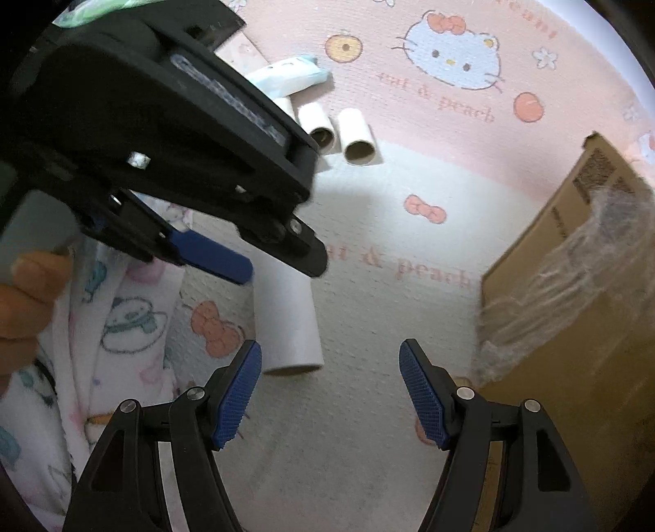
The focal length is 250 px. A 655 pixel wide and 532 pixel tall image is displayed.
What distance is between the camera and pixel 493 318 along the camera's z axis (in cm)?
18.4

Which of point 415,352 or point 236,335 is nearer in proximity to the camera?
point 415,352

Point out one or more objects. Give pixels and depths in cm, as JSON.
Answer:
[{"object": "blanket", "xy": [409, 287], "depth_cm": 21.0}]

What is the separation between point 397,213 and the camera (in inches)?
10.13

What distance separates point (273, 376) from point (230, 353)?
0.036m

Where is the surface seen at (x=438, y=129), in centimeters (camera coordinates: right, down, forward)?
(18.4, -24.1, 33.9)

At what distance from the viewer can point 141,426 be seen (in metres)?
0.054

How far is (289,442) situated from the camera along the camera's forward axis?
0.140 m

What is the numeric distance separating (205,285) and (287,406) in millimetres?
117

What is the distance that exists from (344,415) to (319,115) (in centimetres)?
34.3

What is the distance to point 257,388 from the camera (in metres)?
0.158

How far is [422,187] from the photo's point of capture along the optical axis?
0.288 m

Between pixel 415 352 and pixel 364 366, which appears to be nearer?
pixel 415 352

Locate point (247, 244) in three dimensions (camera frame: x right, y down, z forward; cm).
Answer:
(-7.0, -2.6, 21.4)

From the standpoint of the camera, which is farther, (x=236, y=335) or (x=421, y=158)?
(x=421, y=158)

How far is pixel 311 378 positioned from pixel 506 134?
1.567ft

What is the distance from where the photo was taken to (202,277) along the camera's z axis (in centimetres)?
19.7

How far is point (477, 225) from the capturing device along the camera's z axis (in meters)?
0.263
